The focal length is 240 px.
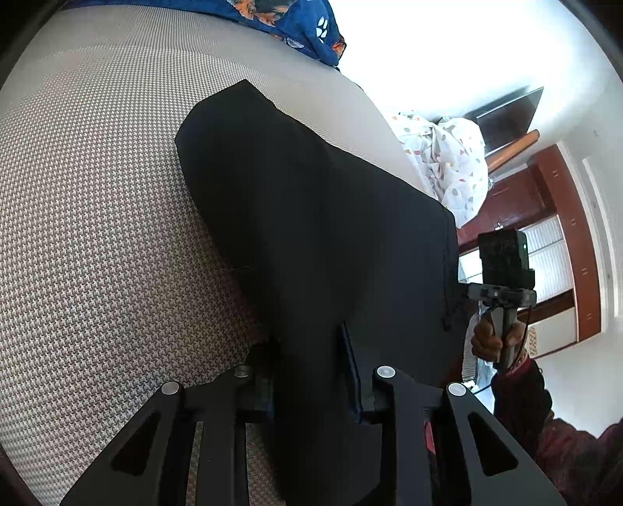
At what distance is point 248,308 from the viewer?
0.367 feet

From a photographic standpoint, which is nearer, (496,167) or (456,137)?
(456,137)

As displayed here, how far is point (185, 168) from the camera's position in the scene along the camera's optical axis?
0.332 ft

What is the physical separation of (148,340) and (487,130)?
1924mm

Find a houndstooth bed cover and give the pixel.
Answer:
[97, 214]

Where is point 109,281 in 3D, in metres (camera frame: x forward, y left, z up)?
(0.067, 0.078, -0.007)

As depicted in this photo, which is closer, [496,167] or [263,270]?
[263,270]

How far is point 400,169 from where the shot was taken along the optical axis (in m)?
0.44

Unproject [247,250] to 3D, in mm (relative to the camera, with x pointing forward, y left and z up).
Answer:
(98, 27, 5)

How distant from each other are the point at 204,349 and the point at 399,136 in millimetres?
1019

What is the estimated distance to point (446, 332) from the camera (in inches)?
9.12

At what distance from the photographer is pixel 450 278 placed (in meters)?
0.25

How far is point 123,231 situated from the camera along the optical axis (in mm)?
77

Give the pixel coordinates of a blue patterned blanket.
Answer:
(295, 23)

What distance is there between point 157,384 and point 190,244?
0.208ft

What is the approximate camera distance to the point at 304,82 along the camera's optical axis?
286mm

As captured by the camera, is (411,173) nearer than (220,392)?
No

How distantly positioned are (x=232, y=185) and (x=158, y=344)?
7.3 centimetres

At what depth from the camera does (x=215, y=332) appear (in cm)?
9.5

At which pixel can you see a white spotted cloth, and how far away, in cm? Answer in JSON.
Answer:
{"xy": [451, 164], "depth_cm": 85.0}
